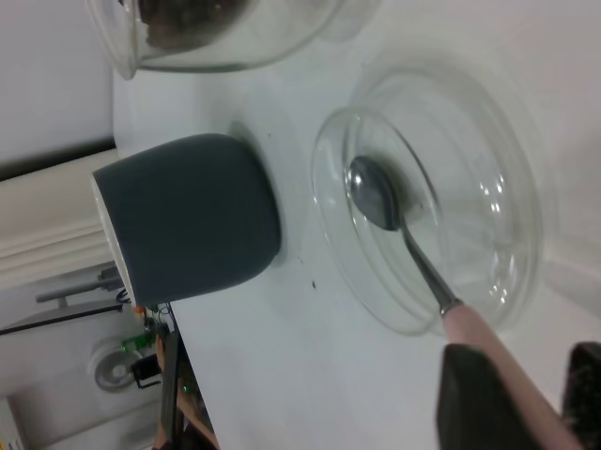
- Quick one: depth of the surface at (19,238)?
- 89.6 cm.
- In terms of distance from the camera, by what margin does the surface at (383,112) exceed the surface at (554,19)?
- 7.3 cm.
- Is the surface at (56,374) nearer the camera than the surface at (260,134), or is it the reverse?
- Closer: the surface at (260,134)
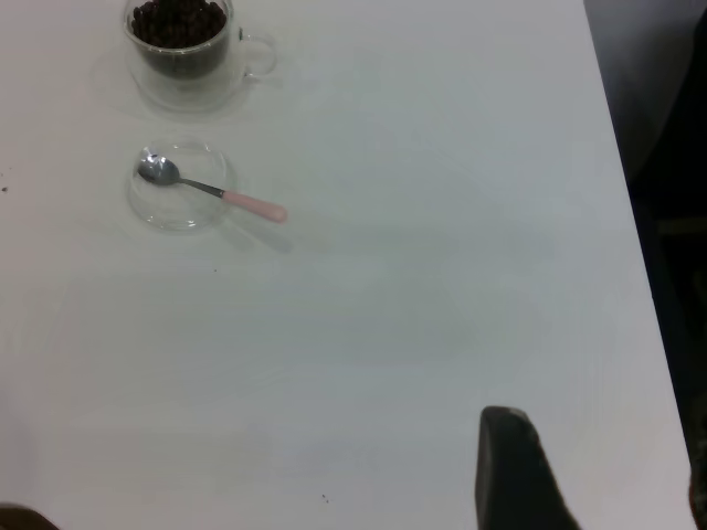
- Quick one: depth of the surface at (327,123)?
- 59.1 cm.
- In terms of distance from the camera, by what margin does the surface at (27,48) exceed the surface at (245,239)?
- 8.0 cm.
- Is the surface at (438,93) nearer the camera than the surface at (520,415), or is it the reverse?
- Closer: the surface at (520,415)
